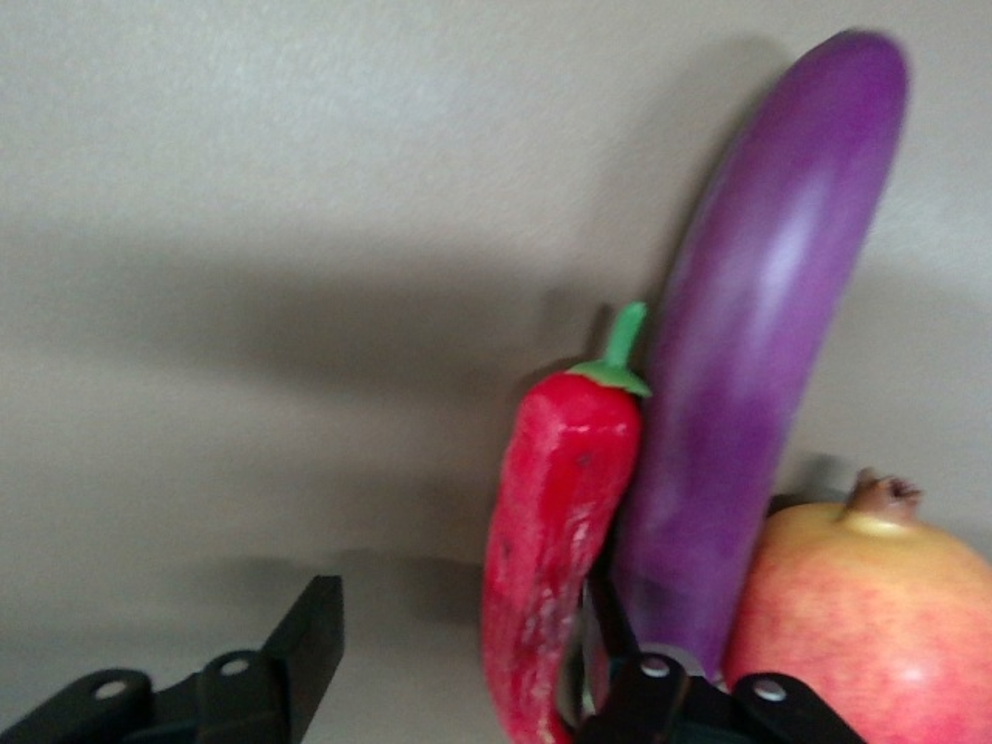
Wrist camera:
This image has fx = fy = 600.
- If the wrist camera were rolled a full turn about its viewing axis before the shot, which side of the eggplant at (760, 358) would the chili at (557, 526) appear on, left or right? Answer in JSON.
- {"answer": "left"}
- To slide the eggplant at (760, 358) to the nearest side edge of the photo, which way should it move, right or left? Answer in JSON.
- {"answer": "right"}
